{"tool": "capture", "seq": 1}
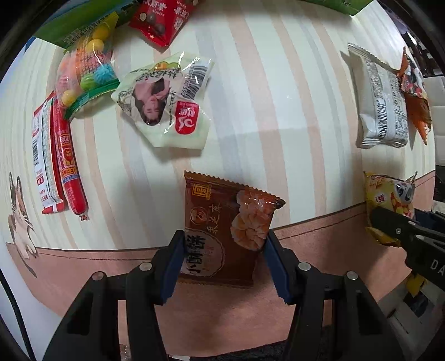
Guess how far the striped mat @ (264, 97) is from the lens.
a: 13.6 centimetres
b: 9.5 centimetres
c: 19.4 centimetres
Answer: b: 9.5 centimetres
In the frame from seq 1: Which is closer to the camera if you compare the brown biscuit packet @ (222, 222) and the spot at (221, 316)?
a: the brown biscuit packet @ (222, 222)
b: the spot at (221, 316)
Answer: a: the brown biscuit packet @ (222, 222)
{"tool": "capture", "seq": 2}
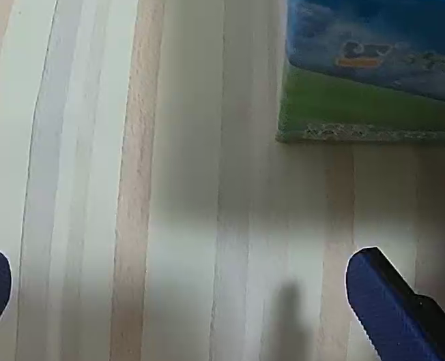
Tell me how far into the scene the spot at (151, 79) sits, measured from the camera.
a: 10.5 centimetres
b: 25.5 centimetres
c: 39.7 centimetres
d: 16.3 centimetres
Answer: d: 16.3 centimetres
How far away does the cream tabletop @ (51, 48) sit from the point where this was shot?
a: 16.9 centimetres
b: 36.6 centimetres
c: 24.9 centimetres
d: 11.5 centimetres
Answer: a: 16.9 centimetres
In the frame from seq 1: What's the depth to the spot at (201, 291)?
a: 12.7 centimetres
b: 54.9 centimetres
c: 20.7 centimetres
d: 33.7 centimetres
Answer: a: 12.7 centimetres
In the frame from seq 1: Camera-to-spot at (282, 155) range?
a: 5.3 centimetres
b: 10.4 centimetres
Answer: b: 10.4 centimetres
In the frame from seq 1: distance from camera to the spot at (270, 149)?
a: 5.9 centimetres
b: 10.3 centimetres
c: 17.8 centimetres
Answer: b: 10.3 centimetres
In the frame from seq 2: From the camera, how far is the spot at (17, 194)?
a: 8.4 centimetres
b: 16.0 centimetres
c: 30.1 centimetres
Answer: b: 16.0 centimetres
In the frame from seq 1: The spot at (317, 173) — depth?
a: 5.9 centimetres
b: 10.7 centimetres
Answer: b: 10.7 centimetres
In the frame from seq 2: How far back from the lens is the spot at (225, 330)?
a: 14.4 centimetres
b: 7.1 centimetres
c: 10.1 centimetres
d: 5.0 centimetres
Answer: a: 14.4 centimetres
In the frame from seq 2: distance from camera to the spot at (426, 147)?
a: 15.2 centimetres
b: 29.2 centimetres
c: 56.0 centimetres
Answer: a: 15.2 centimetres
